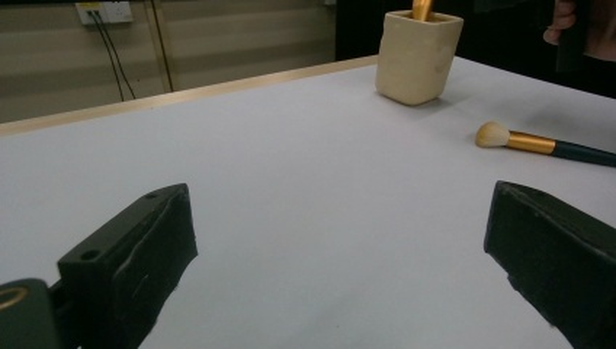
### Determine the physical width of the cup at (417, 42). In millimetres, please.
97

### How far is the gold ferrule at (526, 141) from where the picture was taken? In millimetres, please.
344

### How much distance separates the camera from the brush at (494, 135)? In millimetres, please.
346

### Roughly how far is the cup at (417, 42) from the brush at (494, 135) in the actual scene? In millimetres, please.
145

